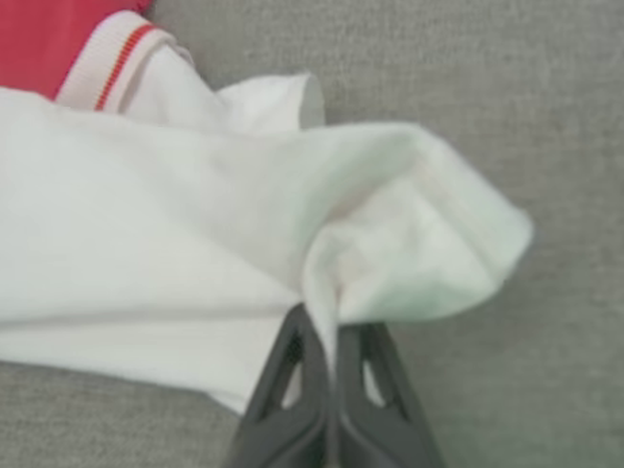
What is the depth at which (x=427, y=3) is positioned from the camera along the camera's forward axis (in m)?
0.171

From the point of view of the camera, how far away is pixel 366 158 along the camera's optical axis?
10.4 centimetres

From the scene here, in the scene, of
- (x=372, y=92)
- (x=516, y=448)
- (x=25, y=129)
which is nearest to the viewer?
(x=516, y=448)

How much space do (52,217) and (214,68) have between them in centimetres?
6.4

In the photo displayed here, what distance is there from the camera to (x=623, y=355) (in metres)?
0.112

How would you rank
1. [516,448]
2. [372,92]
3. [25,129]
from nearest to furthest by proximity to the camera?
[516,448] < [25,129] < [372,92]

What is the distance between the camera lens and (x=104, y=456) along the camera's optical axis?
0.390 feet

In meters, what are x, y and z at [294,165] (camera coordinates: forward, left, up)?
(0.108, 0.003, 0.011)

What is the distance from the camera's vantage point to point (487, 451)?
10.7 cm

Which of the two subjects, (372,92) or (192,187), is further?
(372,92)

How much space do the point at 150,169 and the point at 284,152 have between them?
0.028 metres

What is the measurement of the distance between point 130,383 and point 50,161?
0.149 feet

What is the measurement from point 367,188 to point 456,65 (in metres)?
0.065

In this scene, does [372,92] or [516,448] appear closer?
[516,448]

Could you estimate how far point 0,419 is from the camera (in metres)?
0.127

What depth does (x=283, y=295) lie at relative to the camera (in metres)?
0.111

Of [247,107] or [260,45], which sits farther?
[260,45]

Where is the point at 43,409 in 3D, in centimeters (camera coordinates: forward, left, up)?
(12.7, 5.2, -3.4)

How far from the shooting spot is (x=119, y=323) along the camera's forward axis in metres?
0.124

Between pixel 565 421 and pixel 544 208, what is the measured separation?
0.043 m

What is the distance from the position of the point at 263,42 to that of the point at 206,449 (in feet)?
0.343

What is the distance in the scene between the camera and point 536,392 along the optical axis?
0.111m

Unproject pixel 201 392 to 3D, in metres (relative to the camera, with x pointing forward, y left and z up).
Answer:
(0.123, 0.021, -0.030)
